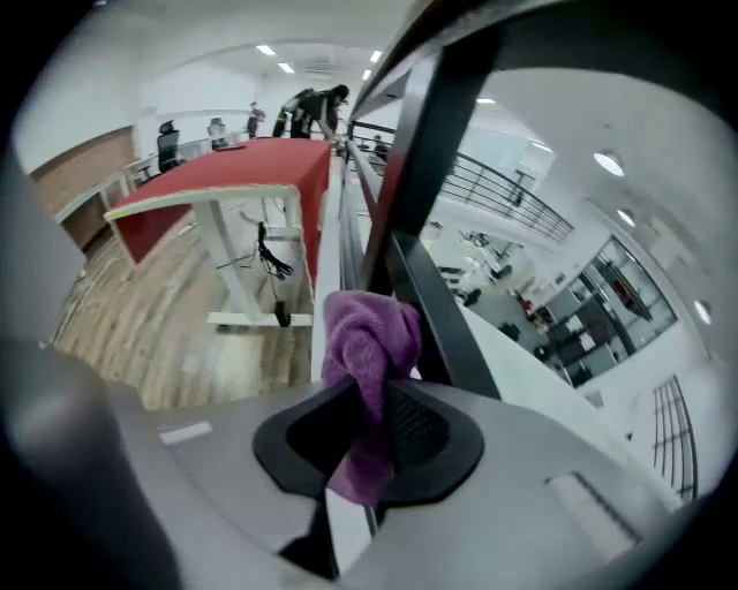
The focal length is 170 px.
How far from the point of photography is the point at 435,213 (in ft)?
9.768

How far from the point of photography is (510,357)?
1319 mm

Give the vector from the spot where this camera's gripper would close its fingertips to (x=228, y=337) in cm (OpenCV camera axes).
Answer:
(-74.0, 19.7, 61.3)

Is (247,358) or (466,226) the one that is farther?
(466,226)

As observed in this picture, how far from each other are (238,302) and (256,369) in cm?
32.0

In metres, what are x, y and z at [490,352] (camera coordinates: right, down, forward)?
(1.211, 0.663, 1.550)

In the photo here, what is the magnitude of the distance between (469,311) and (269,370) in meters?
2.057

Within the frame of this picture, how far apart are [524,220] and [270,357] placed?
18.710 ft

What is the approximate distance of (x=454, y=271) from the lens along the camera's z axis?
4.608 meters

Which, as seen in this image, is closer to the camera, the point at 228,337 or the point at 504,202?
the point at 228,337

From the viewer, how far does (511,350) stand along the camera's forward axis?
132.5cm

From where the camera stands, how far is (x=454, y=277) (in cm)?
477.8

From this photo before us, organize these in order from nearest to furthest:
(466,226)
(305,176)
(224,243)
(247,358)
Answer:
(305,176)
(224,243)
(247,358)
(466,226)

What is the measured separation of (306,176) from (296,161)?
0.489 feet

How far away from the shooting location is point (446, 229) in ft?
11.453

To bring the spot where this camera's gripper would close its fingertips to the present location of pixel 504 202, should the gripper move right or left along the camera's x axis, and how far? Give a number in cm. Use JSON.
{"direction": "right", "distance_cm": 337.8}

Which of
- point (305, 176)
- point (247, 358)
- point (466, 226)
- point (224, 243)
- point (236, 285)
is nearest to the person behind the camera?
point (305, 176)

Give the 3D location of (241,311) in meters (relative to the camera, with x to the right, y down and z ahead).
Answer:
(-0.717, 0.126, 0.799)

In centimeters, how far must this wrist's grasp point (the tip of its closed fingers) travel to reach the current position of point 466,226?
394.2

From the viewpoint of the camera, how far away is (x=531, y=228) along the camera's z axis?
3.681 metres

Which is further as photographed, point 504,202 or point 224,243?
point 504,202

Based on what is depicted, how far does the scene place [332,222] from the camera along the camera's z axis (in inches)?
59.15

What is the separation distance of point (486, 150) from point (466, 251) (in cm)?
362.6

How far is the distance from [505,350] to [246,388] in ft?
6.558

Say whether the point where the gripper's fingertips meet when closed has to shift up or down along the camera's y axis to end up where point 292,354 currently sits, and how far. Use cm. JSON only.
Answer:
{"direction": "down", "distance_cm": 26.5}

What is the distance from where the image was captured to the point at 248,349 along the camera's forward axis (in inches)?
28.16

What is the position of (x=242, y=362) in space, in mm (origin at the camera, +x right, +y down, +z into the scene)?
(-624, 351, 670)
